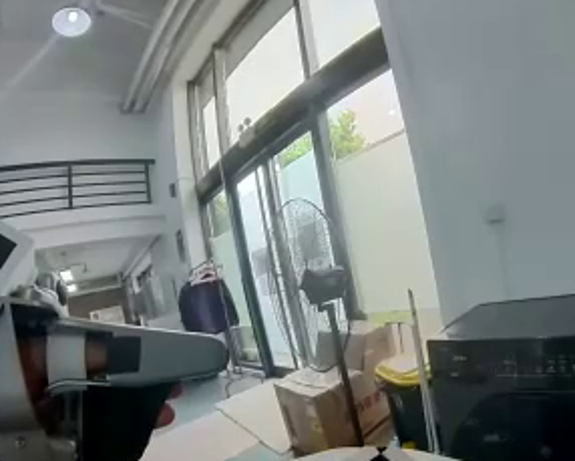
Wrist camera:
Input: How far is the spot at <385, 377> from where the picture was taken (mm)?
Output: 1337
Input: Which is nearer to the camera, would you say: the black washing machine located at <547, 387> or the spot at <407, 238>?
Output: black washing machine located at <547, 387>
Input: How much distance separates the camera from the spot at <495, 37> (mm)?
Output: 1177
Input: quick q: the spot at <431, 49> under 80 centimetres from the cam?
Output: nope
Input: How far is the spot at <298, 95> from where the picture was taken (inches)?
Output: 107.1
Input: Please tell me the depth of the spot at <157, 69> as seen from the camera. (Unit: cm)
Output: 484.9
